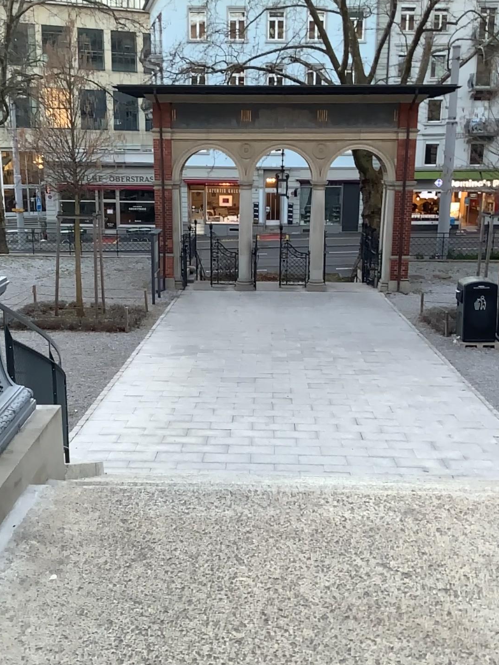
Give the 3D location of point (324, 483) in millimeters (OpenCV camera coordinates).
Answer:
(365, 735, 3588)

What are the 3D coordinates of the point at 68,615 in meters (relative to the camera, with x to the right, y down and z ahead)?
(-0.62, 0.97, 2.54)

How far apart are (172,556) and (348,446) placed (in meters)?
1.68

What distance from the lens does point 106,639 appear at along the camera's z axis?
2425 mm

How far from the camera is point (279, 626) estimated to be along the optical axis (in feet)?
8.20

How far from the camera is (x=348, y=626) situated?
2.50 metres

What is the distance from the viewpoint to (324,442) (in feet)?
14.4

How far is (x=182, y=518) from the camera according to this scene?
10.6 ft

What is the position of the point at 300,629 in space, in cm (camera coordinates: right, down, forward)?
(17, 99, 248)

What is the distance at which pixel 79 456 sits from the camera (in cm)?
408

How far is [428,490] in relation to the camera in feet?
11.5

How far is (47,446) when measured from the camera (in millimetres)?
3814

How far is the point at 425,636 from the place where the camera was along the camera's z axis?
2458 mm
